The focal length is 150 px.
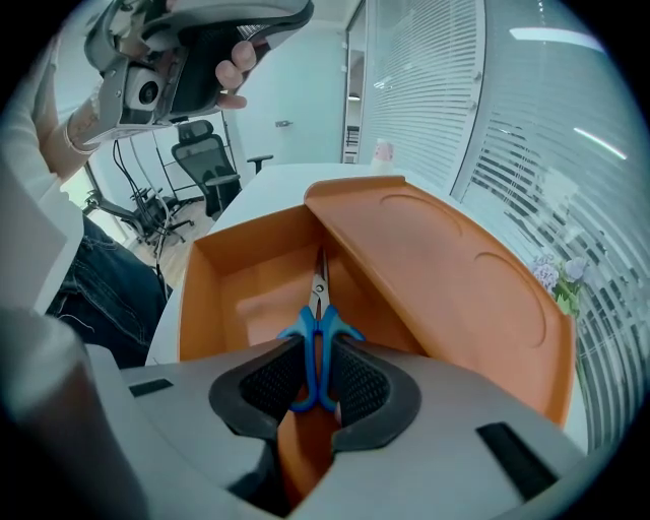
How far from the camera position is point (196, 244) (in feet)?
0.38

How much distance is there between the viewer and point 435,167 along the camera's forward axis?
0.42 m

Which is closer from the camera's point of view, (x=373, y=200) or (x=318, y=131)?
(x=373, y=200)

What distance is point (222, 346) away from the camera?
102mm

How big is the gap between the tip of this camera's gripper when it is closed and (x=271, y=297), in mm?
57

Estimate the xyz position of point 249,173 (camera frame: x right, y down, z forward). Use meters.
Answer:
(-1.090, -1.246, 1.915)

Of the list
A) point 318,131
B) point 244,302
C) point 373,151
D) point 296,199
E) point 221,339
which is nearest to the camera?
point 221,339

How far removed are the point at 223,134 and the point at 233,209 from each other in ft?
7.44

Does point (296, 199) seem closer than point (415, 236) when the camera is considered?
No

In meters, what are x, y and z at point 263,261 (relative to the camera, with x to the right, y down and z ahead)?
(-0.069, 0.002, 0.166)

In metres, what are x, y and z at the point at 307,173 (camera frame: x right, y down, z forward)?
(-0.054, -0.261, 0.427)

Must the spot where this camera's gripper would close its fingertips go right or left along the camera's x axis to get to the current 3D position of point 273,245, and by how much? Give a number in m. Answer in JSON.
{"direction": "left", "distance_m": 0.048}

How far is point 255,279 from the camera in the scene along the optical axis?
0.15 meters

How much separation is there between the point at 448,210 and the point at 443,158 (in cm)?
45.3

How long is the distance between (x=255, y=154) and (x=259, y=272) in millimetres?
2318

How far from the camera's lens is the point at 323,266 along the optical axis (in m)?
0.15

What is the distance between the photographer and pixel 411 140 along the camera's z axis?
1.665 feet

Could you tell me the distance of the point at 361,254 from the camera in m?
0.09

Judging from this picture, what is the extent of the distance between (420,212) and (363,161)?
121.7 cm

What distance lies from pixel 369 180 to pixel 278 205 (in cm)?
18.3

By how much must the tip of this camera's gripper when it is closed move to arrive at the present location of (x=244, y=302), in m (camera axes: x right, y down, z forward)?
(-0.070, -0.012, 0.027)

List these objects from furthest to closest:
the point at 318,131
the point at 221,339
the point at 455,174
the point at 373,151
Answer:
the point at 318,131
the point at 373,151
the point at 455,174
the point at 221,339

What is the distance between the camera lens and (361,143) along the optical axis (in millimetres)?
1056

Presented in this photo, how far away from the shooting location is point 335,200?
13.6 cm

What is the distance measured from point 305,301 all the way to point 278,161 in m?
2.28
